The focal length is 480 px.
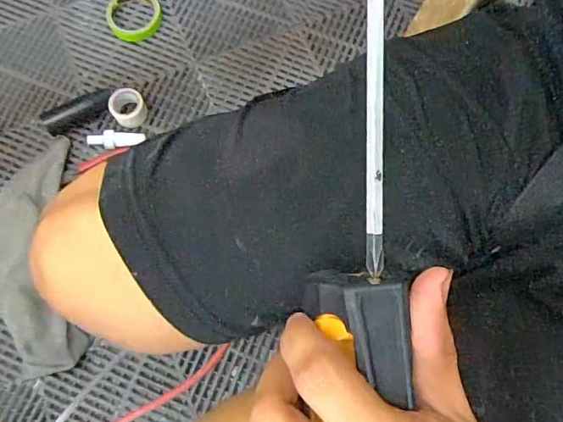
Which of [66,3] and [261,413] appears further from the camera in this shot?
[66,3]

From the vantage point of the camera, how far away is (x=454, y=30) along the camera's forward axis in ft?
1.126

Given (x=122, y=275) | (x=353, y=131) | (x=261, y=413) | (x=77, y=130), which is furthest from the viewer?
(x=77, y=130)

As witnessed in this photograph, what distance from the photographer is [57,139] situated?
798mm

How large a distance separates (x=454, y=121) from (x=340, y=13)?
2.007 feet

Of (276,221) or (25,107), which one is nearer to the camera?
(276,221)

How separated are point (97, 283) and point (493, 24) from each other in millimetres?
308

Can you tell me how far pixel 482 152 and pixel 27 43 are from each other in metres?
0.829

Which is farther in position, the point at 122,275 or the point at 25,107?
the point at 25,107

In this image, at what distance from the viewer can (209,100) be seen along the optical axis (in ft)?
2.708

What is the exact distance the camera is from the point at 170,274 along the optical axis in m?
0.227

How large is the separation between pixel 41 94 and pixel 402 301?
822 millimetres

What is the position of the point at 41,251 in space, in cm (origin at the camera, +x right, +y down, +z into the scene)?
(-11.6, 1.9, 23.2)

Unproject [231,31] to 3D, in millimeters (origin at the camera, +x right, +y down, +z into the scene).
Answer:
(-91, -322, 860)

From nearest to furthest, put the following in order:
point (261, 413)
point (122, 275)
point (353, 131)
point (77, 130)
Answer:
point (261, 413), point (122, 275), point (353, 131), point (77, 130)

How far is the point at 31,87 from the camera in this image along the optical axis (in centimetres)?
82.7

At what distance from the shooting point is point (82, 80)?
0.832 m

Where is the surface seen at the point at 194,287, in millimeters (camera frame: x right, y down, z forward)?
(-42, 37, 229)

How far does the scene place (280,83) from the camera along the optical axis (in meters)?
0.839

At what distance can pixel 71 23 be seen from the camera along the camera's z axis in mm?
867

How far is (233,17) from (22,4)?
0.390 metres

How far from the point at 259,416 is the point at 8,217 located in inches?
26.78

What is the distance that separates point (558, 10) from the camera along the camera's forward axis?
328 mm
